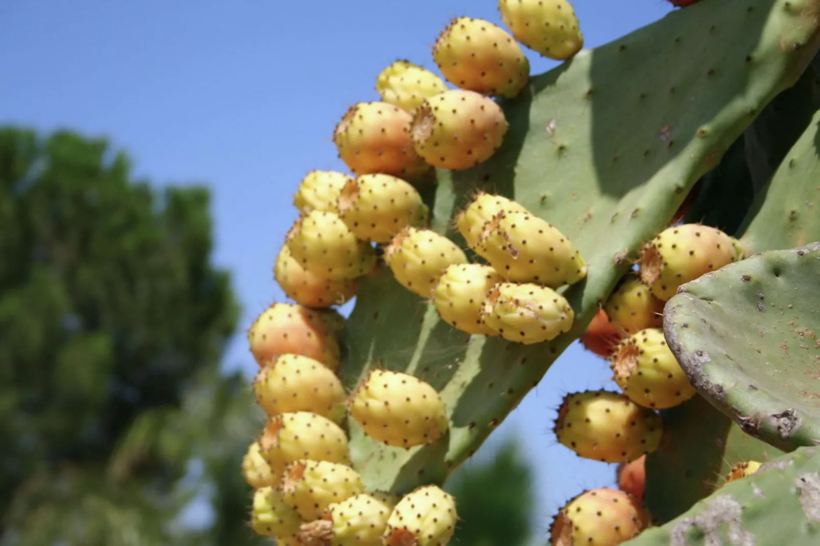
The yellow prickly pear fruit @ (530, 250) has a width of 43 millimeters.
The estimated width of the reddish prickly pear fruit @ (607, 426) is 44 millimeters.
Judging from the image, the reddish prickly pear fruit @ (607, 426) is about 67 millimeters long.
The true length of the yellow prickly pear fruit @ (530, 250), not its pixel size, is 72 millimeters.
The camera's distance to the yellow prickly pear fruit @ (530, 250) comes out to 1023 millimeters.
